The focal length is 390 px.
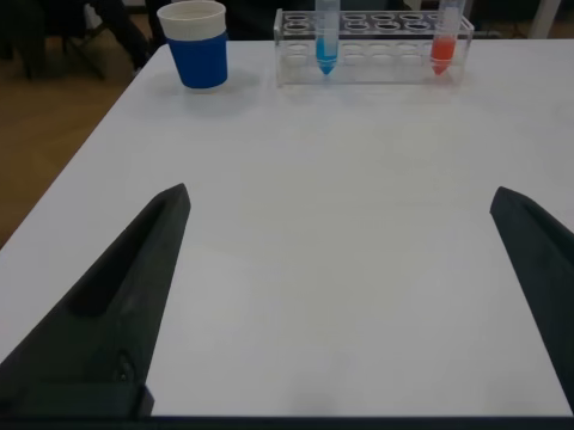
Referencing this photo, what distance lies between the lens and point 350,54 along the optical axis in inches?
19.19

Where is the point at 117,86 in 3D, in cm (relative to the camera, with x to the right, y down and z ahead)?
(-93.0, -71.0, 217.9)

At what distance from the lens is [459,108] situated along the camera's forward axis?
0.44m

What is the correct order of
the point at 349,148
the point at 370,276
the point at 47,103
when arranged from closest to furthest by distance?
the point at 370,276
the point at 349,148
the point at 47,103

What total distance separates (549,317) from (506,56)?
1.890ft

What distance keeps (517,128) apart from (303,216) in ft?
0.89

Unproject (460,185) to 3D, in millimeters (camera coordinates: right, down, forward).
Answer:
(158, -27, 341)

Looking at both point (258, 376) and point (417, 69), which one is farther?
point (417, 69)

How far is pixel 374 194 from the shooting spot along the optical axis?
338mm

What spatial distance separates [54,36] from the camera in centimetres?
272.2

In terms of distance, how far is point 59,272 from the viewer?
0.29 m

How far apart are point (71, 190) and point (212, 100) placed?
0.19 metres

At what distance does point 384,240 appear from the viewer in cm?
29.8

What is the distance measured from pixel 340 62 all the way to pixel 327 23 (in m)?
0.06

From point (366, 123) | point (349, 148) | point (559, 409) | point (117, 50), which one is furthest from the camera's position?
point (117, 50)

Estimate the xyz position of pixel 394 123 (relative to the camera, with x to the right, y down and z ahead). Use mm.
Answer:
(119, -102, 422)

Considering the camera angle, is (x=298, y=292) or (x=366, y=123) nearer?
(x=298, y=292)

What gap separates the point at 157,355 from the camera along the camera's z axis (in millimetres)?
242

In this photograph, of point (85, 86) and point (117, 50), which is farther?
point (117, 50)

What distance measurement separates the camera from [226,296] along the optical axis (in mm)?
269

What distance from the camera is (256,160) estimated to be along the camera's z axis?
38.2 cm

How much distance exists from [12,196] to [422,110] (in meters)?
1.62

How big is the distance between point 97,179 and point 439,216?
1.022 feet
